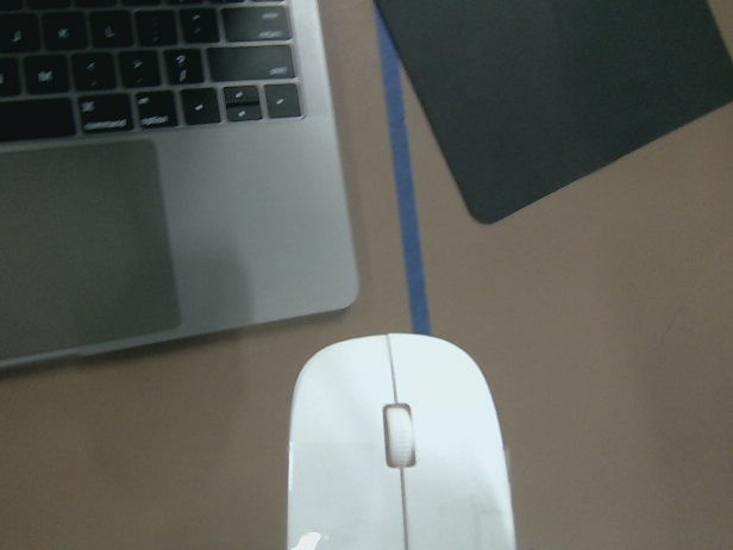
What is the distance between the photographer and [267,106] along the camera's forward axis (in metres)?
0.265

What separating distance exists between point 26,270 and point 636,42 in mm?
352

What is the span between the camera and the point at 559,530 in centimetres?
30.2

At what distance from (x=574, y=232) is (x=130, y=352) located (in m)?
0.243

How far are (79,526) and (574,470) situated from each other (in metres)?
0.251

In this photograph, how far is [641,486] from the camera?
1.044 feet

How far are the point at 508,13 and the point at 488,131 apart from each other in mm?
70

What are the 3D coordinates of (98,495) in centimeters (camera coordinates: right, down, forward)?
(-11.9, 9.8, 24.3)

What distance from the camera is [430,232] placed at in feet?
0.964

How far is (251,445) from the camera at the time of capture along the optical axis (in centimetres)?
26.2

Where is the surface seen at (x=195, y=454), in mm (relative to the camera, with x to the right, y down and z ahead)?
(-79, 83, 255)

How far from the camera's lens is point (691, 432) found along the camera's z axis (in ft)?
1.083

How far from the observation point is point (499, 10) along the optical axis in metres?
0.312

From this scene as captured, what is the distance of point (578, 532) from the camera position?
0.306m

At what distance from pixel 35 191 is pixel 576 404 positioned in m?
0.292

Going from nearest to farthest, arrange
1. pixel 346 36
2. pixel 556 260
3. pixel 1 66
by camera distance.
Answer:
pixel 1 66
pixel 346 36
pixel 556 260

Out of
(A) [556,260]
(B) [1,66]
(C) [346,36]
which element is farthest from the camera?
(A) [556,260]

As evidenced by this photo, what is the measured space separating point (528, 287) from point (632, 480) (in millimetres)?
128

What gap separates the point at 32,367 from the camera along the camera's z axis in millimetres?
237

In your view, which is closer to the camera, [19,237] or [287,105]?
[19,237]

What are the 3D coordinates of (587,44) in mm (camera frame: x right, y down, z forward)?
(129, -135, 325)

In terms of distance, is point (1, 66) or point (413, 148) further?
point (413, 148)

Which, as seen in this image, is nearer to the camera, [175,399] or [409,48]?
[175,399]
